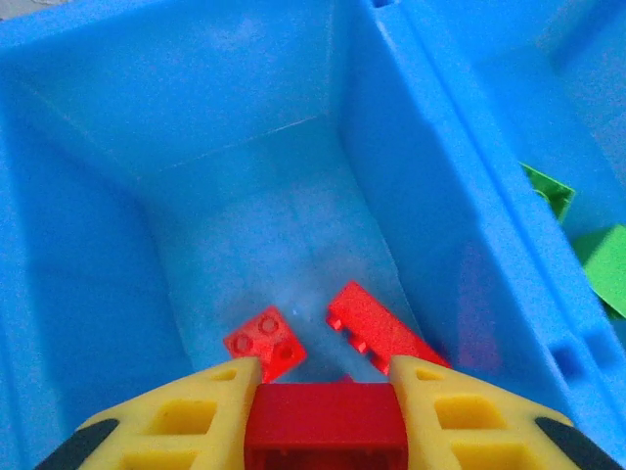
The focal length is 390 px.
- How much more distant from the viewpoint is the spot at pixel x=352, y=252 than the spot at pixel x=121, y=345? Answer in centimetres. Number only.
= 7
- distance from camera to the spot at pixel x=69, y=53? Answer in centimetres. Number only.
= 14
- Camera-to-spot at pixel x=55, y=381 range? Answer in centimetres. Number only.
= 11
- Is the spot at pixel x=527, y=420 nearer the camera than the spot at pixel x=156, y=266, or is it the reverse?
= spot at pixel x=527, y=420
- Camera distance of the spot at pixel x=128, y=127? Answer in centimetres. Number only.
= 19
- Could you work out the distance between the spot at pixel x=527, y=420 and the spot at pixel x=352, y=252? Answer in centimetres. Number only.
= 16
